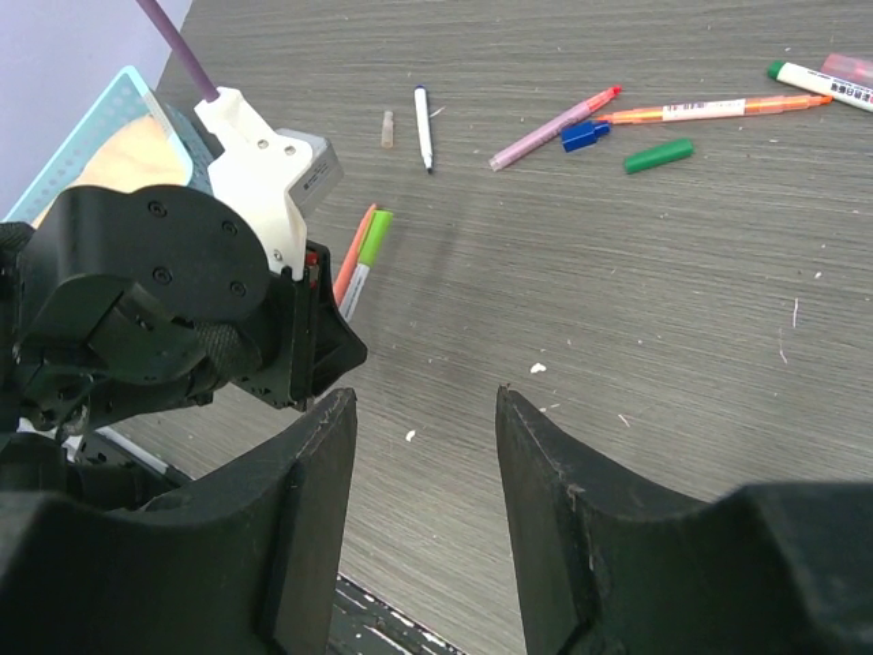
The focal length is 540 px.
<question>Would the pink pen at 587,108 be in the half of this photo touching the neighbouring image if the neighbour went on the right?</question>
<answer>yes</answer>
<question>Suppose someone rolled the orange pen at 780,103 directly at the small white pen at 423,115. Would it head toward the left or right of the photo?</question>
<answer>left</answer>
<question>Where would you grab the pink pen at 587,108, its left or right side, to pull it in toward the middle of the image?</question>
<answer>left</answer>
<question>Which direction would be a mistaken instruction for sliding from the orange pen at 780,103 over to the small white pen at 423,115 in this image, right or left?</question>
<answer>right</answer>
